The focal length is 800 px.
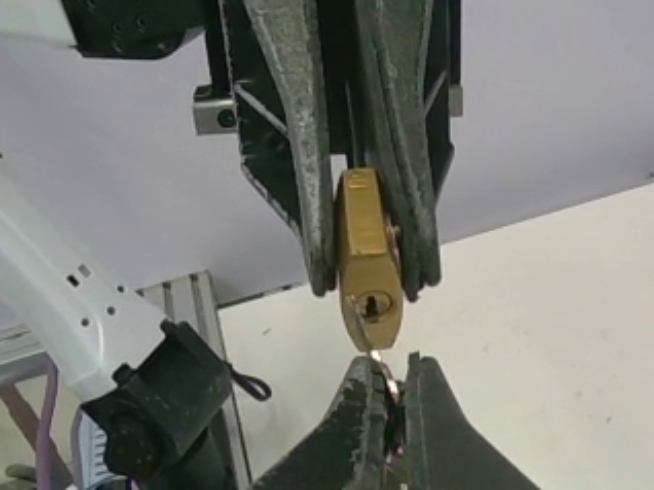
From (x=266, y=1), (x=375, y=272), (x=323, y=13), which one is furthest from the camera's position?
(x=323, y=13)

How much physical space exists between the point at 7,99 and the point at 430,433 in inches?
28.63

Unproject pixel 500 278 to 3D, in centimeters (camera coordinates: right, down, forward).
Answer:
(16.9, 3.3, 76.4)

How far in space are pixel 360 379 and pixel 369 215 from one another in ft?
0.137

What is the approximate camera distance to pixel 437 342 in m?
0.704

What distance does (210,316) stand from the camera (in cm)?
80.2

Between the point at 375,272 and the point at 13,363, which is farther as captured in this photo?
the point at 13,363

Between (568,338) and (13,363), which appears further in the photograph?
(13,363)

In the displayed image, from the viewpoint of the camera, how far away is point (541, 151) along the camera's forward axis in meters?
0.896

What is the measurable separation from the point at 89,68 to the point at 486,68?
38.7 cm

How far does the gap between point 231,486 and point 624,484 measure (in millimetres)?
286

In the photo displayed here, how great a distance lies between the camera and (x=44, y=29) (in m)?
0.357

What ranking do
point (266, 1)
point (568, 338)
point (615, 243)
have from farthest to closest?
point (615, 243) → point (568, 338) → point (266, 1)

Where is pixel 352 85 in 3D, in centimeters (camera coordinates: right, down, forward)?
(0.7, -4.1, 20.8)

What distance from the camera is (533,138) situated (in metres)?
0.886

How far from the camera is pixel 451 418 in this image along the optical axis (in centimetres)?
10.8

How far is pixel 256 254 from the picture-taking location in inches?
34.72

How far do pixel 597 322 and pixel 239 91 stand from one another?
1.787 feet

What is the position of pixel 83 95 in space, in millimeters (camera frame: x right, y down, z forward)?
(-220, -135, 759)

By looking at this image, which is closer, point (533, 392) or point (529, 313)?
point (533, 392)

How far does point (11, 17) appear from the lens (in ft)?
1.197

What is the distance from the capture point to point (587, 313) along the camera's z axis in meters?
0.695
